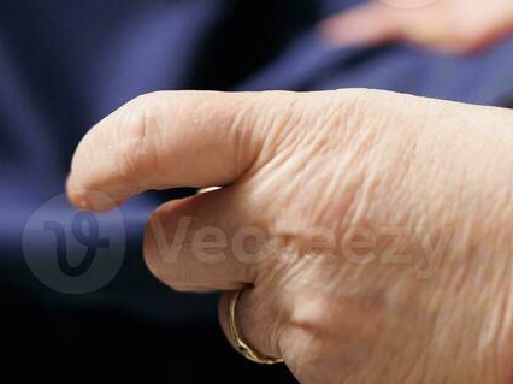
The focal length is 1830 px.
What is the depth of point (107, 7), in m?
0.580
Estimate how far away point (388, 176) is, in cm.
45.0
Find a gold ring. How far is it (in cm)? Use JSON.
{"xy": [242, 341], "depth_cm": 47.7}
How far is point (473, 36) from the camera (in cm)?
57.1
